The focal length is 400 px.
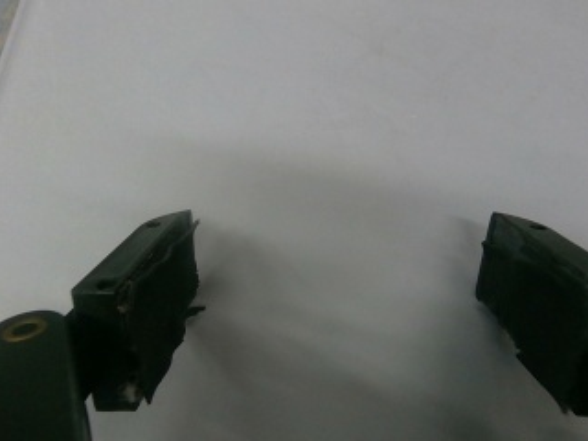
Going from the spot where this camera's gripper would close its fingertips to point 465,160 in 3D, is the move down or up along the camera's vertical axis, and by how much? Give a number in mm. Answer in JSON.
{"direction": "up", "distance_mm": 25}

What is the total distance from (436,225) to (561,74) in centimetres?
8.1

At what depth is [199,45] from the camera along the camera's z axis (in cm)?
14.9

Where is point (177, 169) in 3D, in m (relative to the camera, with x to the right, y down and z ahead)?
(-0.036, -0.016, 0.123)

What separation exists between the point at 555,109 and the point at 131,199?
141 mm

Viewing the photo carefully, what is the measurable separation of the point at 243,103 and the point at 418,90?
0.060m

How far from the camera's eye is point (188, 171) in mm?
123

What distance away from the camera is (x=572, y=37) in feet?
0.490

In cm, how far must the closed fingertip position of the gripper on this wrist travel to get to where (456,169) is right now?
4.8

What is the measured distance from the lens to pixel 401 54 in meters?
0.146

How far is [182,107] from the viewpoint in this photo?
0.134m

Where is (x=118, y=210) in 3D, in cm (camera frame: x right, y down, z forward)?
(-4.9, -0.3, 11.2)

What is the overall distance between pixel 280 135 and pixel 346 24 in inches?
2.34

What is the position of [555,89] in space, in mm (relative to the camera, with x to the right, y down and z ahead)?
(92, -46, 138)

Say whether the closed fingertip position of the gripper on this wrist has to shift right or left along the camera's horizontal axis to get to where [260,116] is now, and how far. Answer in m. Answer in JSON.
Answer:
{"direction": "left", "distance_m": 0.021}

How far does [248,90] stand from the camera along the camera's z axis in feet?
0.452

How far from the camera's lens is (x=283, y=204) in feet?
0.387

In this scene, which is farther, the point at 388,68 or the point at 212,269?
the point at 388,68

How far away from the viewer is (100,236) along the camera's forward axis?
105 mm

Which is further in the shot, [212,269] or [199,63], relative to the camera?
[199,63]

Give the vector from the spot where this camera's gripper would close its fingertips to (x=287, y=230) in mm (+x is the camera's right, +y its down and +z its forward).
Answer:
(-12, -4, 2)

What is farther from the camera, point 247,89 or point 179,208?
point 247,89

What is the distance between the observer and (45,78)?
0.463 feet

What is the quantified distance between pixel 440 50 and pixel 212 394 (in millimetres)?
137

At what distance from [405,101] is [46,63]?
0.129 metres
